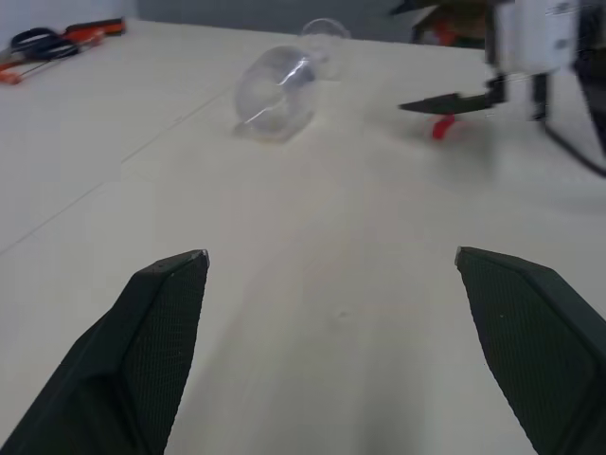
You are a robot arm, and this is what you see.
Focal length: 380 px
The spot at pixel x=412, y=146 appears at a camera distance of 0.330m.
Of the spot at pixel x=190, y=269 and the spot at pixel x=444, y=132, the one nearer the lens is the spot at pixel x=190, y=269.
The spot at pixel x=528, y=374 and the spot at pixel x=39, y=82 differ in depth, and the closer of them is the spot at pixel x=528, y=374.
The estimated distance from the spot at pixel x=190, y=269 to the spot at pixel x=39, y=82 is 0.536m.
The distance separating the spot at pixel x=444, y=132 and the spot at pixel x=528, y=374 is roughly 0.304m.
